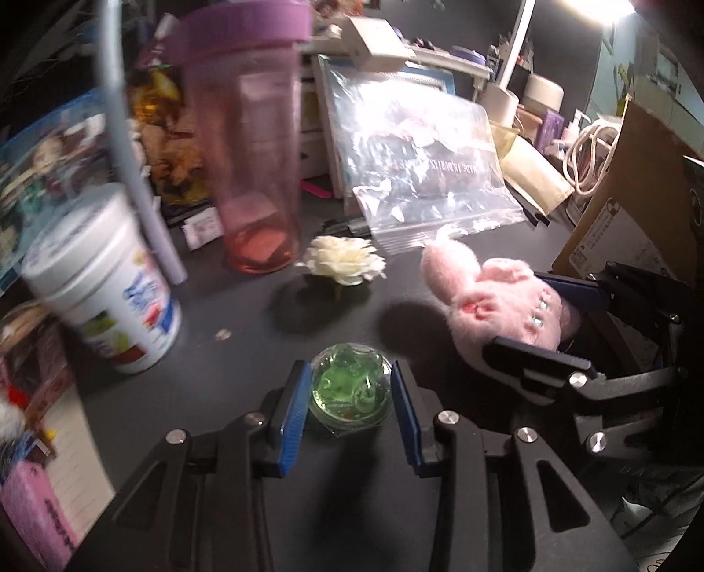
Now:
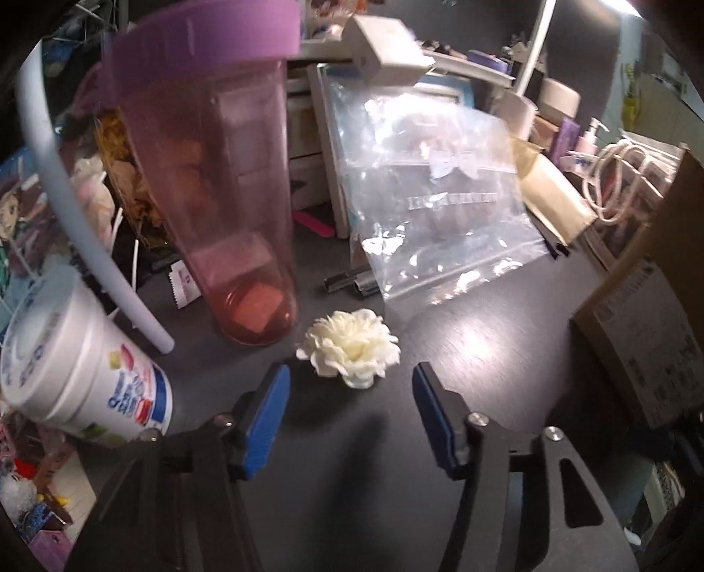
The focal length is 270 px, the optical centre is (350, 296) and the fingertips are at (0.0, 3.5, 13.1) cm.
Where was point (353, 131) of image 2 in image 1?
[347, 108]
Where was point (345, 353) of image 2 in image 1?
[338, 258]
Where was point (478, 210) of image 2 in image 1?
[458, 178]
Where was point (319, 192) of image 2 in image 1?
[320, 164]
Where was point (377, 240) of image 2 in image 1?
[366, 188]
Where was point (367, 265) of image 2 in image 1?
[359, 212]
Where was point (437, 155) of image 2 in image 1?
[420, 129]
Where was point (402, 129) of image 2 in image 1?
[389, 108]
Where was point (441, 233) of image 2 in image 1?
[423, 191]
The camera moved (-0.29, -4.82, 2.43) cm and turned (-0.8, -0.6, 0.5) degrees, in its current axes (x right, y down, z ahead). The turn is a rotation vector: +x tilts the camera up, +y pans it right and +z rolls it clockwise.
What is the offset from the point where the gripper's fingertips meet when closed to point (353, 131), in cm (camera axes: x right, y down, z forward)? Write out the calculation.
Same point in image 1: (347, 108)
Lens distortion: too large to triangulate
Depth by eye ≈ 15.1 cm
Right of the camera ≈ 0.2 cm
Down from the camera ≈ -10.7 cm
From the fingertips = (right, down, depth) - fingertips = (0.2, -10.7, 15.1) - (0.0, 3.5, 13.1) = (0.2, -14.2, 2.0) cm
Between the fingers? no
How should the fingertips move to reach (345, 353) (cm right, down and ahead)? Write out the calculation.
Same point in image 1: (338, 258)
Lens distortion: small
Without the rotation = (338, 258) rotated by (0.8, 0.6, -0.5) degrees = (340, 254)
Disparity in y = 254 - 353 = -99 px
Pixels from centre = 254 - 296 = -42 px
Depth = (focal length * move down - pixels from centre * move ahead) / disparity = (270 * (-4.82) - (-42) * 2.43) / (-99) = (-1301.4 - (-102.06)) / (-99) = -1199.34 / (-99) = 12.1 cm
Right of the camera = (x - centre x) * depth / focal length = (345 - 350) * 12.1 / 270 = -0.2 cm
Down from the camera = (y - centre y) * depth / focal length = (353 - 296) * 12.1 / 270 = 2.6 cm
From the fingertips = (right, down, depth) - fingertips = (-0.2, 2.6, 12.1) - (0.0, 3.5, 13.1) = (-0.2, -0.9, -1.0) cm
Between the fingers? maybe
